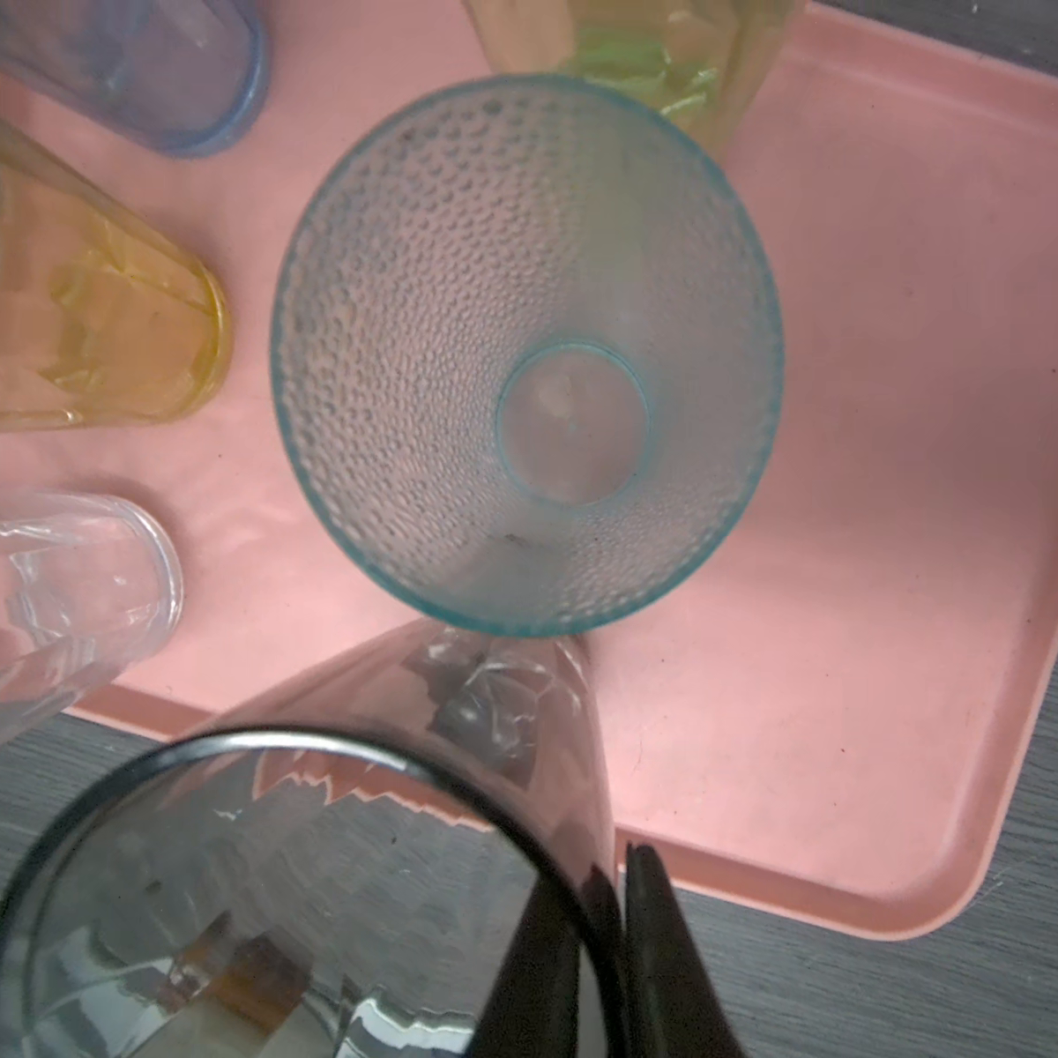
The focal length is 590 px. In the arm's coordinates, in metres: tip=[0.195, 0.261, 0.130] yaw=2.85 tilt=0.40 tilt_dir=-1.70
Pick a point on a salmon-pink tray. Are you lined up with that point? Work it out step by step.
Salmon-pink tray: at (941, 459)
Where the gripper would land: (600, 871)
Gap right in the picture ≈ 0.110 m
Gap up in the picture ≈ 0.066 m
Picture right, in the arm's axes = (cos(yaw), sin(yaw)) = (cos(2.85), sin(2.85)) = (-0.958, 0.287)
Picture up, in the arm's axes = (-sin(yaw), cos(yaw)) = (-0.287, -0.958)
Move = gap right · picture right + gap up · picture up = 0.110 · (-0.958, 0.287) + 0.066 · (-0.287, -0.958) = (-0.124, -0.032) m
New position = tip + move = (0.195, 0.261) + (-0.124, -0.032) = (0.071, 0.229) m
Distance to move = √((-0.124)² + (-0.032)²) = 0.128 m
Lined up (within 0.02 m)? 0.128 ≥ 0.02, so no
